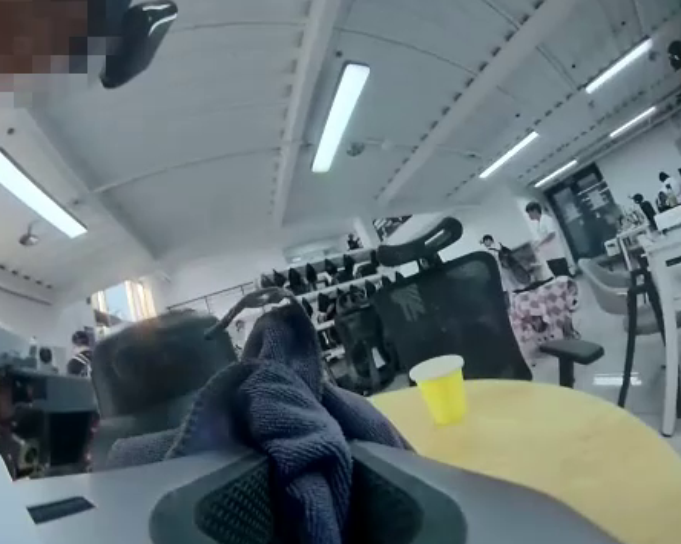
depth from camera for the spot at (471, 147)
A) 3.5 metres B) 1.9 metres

A

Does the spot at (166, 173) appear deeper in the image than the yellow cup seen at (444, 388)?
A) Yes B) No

A

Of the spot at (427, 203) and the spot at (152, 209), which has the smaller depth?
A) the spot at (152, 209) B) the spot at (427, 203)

A

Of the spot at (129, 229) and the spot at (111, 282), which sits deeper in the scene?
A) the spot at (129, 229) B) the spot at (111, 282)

B

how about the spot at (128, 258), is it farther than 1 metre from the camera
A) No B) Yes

B

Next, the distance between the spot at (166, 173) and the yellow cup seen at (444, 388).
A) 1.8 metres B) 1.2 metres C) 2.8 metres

C

